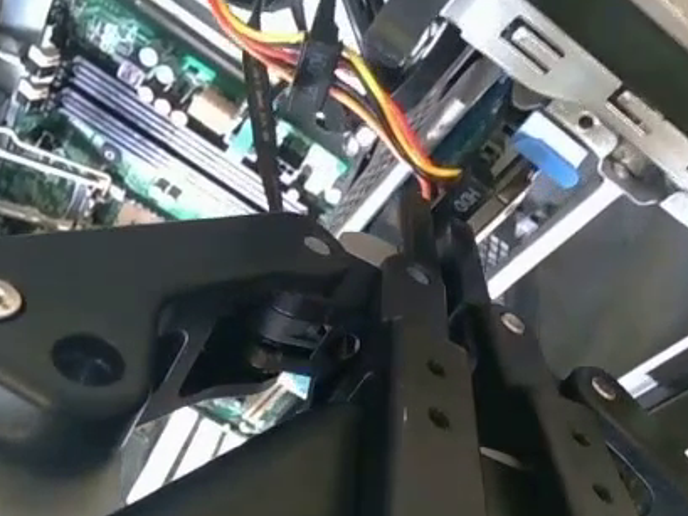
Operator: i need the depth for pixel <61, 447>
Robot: 2.7 inches
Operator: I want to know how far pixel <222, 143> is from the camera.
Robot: 13.3 inches
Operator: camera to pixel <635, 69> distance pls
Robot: 4.6 inches
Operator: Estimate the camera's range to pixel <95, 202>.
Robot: 15.1 inches
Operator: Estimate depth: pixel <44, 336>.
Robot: 2.9 inches
